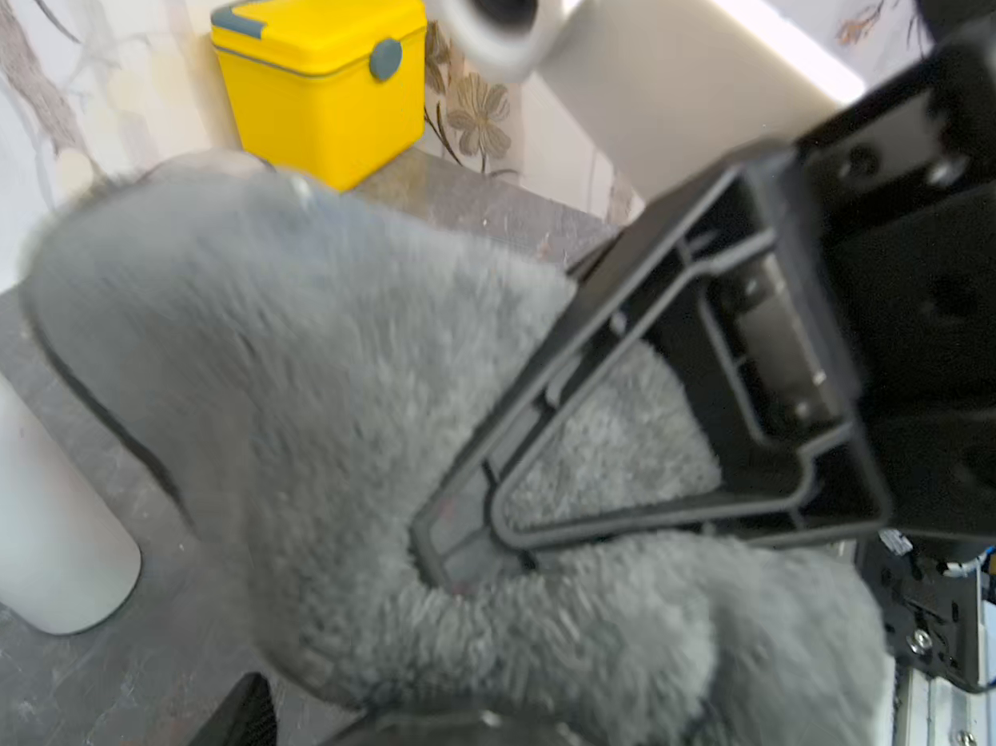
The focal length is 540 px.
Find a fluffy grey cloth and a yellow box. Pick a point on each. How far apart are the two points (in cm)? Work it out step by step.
Fluffy grey cloth: at (295, 340), depth ≈ 7.5 cm
Yellow box: at (321, 47), depth ≈ 53.3 cm
Offset in the image plane ≈ 34.5 cm
Depth offset = 53.3 − 7.5 = 45.8 cm
Distance = √(offset in the image plane² + depth offset²) = √(34.5² + 45.8²) = 57.3 cm
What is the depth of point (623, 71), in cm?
11.4
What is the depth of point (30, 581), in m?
0.269
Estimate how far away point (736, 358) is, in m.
0.094
